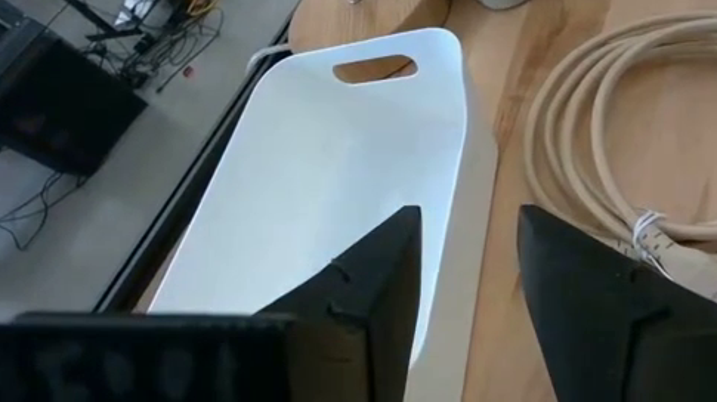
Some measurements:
What distance along the pointing axis separates the jaws from the beige coil @ (667, 151)? Answer in a sentence. Answer: The fingertips would draw even with the beige coil @ (667, 151) after a forward move of 13.1 centimetres.
How much left-right adjustment before the fingers are lined up with the beige coil @ (667, 151)? Answer in a sentence. Answer: To line the gripper up with the beige coil @ (667, 151), it needs to move 11.6 centimetres to the right.
